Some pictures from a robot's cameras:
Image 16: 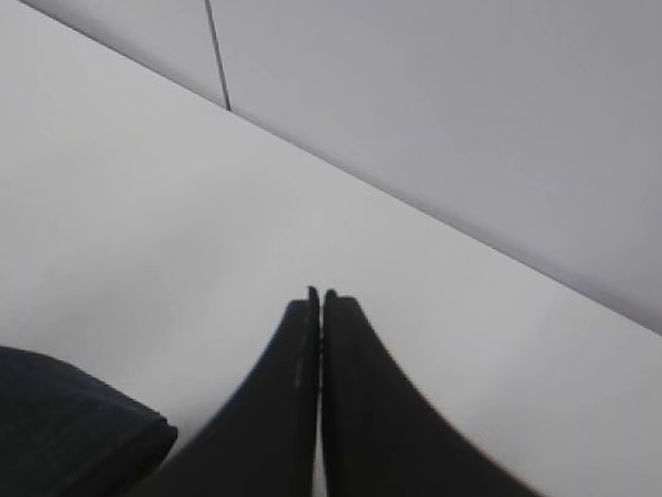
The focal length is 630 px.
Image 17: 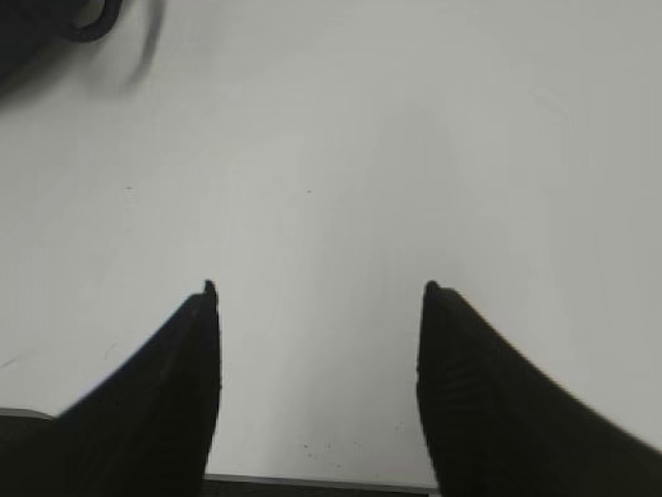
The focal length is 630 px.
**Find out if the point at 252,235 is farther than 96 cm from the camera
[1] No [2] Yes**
1

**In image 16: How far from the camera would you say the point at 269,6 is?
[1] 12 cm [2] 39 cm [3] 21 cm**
2

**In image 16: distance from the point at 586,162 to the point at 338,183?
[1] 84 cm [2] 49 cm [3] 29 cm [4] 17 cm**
4

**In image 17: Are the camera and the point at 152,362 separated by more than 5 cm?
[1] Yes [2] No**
1

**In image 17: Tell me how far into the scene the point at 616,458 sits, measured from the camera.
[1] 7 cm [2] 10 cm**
1

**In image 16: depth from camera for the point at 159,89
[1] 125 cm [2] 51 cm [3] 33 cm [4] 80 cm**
2

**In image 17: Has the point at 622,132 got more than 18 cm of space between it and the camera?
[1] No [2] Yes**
2

